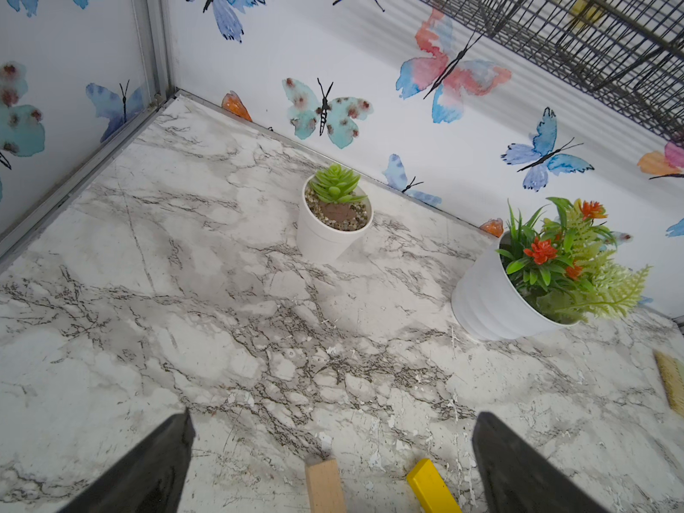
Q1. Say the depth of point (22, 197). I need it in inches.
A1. 13.1

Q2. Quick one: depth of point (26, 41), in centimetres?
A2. 28.9

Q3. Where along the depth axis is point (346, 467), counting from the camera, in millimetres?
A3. 292

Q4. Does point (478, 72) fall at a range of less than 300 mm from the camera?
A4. no

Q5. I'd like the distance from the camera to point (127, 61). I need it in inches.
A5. 16.5

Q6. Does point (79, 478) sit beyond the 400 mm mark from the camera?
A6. no

